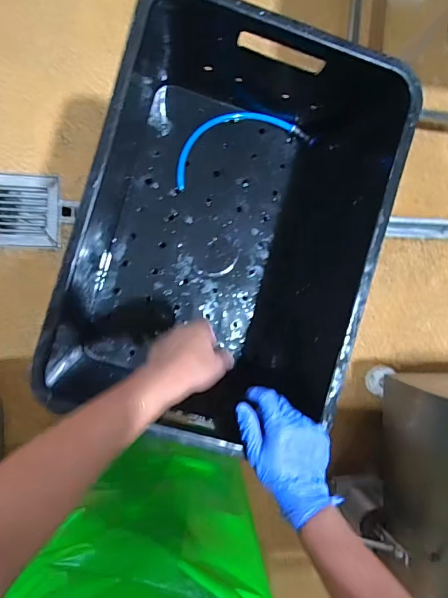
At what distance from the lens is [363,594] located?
1.286 ft

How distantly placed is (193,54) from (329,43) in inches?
7.84

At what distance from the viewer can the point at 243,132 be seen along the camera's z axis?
2.405ft

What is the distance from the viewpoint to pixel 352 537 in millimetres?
450

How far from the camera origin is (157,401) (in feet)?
1.411

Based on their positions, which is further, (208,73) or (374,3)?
(374,3)

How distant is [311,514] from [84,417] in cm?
27.1

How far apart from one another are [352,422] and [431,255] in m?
0.556

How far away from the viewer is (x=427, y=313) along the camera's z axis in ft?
4.383

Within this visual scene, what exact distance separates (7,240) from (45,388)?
828 mm

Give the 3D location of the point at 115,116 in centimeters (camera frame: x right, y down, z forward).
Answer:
(-12.2, -20.4, 48.0)

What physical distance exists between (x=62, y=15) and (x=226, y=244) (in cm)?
82.9

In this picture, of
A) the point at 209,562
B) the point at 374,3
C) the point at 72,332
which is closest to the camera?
the point at 209,562

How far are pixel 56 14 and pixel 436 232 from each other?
1.230 metres

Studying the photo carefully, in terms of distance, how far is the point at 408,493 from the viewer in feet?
3.679

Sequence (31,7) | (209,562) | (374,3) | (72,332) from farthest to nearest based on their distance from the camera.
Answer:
(374,3) > (31,7) > (72,332) > (209,562)

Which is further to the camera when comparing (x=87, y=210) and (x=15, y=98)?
(x=15, y=98)

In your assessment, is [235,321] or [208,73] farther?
[235,321]

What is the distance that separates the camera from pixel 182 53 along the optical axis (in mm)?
613

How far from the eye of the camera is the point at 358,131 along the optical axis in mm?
681

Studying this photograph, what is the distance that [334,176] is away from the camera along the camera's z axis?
2.343 feet

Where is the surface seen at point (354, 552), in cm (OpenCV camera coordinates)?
(12.6, 24.7, 43.0)

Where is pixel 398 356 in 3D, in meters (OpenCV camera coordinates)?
(0.524, 0.171, 1.321)
